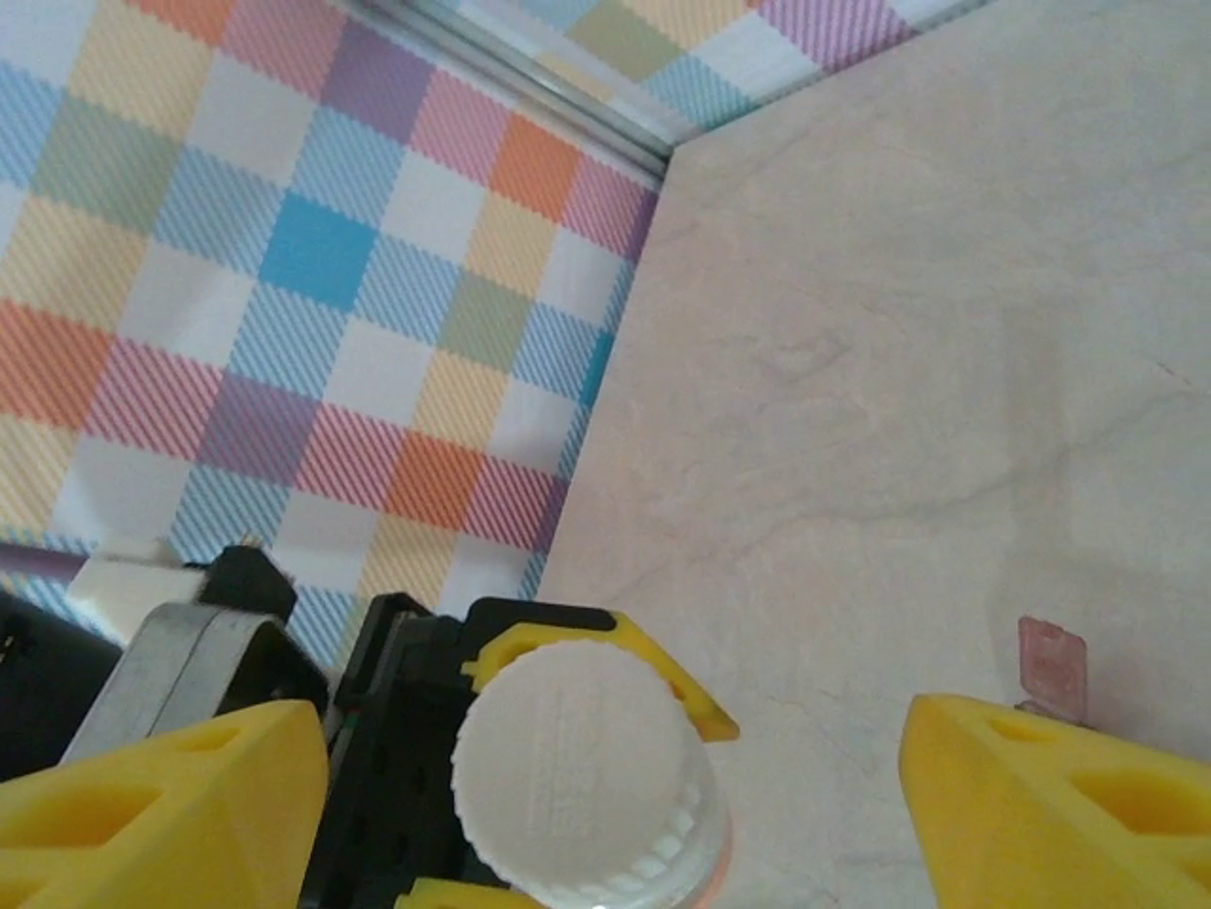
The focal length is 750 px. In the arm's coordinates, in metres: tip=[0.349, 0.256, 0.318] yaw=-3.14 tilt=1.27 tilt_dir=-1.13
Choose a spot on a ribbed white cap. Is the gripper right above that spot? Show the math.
Ribbed white cap: at (587, 790)
Where the gripper would land: right of the picture
Offset right in the picture ≈ -0.026 m
Offset up in the picture ≈ -0.001 m
Picture right, in the arm's axes = (cos(yaw), sin(yaw)) = (cos(-3.14), sin(-3.14)) = (-1.000, -0.002)
Picture up, in the arm's axes = (-sin(yaw), cos(yaw)) = (0.002, -1.000)
Move = offset right * picture right + offset up * picture up = -0.026 * (-1.000, -0.002) + (-0.001) * (0.002, -1.000) = (0.026, 0.001) m
Target = tip + move = (0.349, 0.256) + (0.026, 0.001) = (0.375, 0.257) m
Length of the move = sqrt(0.026^2 + 0.001^2) = 0.026 m
Lined up (within 0.02 m)? 0.026 >= 0.02, so no
